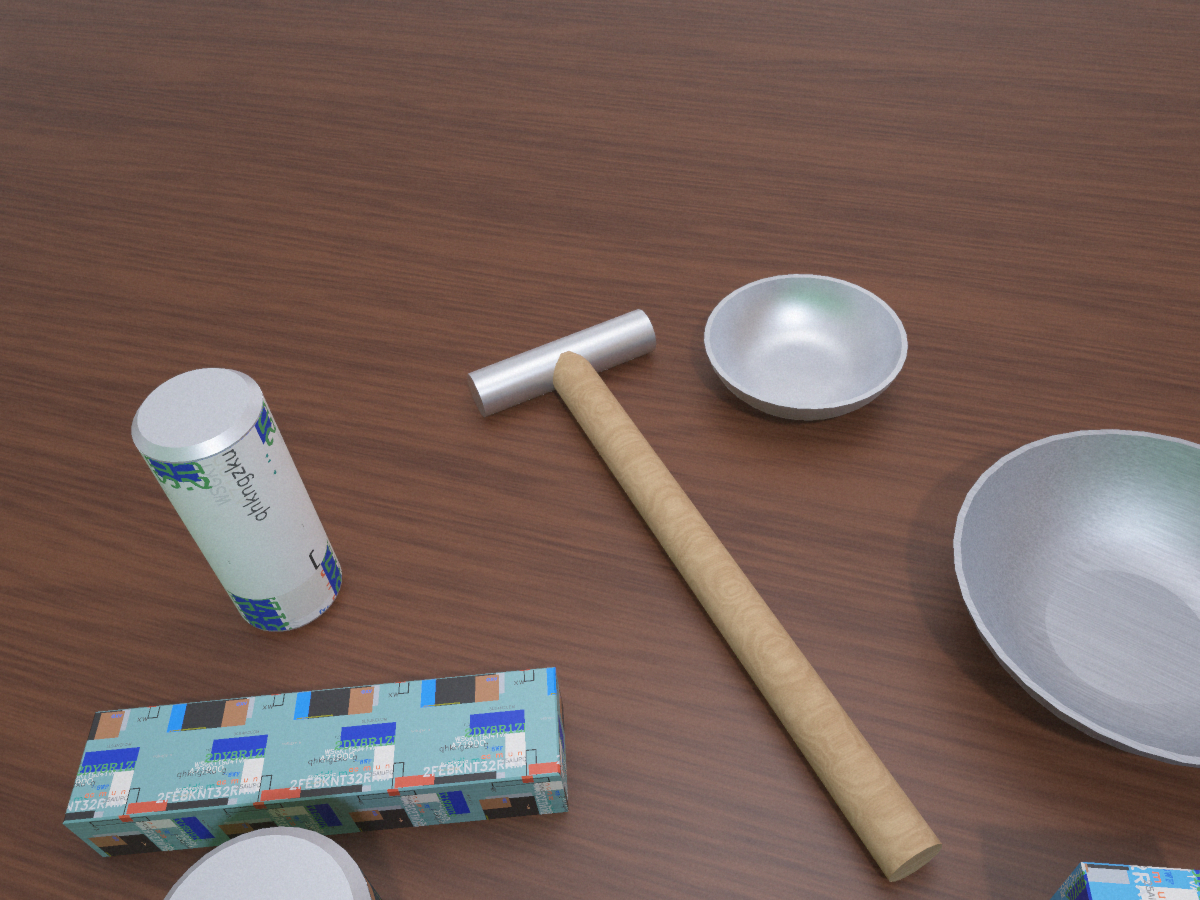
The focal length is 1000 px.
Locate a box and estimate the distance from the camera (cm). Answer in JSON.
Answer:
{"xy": [322, 762], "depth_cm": 40.1}

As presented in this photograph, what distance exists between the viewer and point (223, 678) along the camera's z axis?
47.4 cm

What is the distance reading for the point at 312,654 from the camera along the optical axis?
18.87 inches

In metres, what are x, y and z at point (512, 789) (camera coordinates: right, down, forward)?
(-0.035, 0.136, 0.398)

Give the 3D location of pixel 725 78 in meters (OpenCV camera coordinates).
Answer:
(0.103, -0.305, 0.817)

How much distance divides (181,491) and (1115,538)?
427mm

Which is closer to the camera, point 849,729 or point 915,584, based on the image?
point 849,729

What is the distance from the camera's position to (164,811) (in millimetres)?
392

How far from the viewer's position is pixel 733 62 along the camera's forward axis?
83.4cm

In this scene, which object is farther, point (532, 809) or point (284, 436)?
point (284, 436)

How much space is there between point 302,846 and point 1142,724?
1.123ft

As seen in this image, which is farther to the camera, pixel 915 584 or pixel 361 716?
pixel 915 584

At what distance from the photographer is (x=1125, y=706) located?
1.407ft

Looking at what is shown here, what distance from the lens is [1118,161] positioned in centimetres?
70.2

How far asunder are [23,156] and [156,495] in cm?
43.0

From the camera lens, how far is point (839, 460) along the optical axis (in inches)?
21.16

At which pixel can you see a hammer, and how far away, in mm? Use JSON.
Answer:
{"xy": [716, 581], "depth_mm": 462}

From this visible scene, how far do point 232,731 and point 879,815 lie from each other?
0.863 ft

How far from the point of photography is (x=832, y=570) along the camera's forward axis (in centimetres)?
49.1
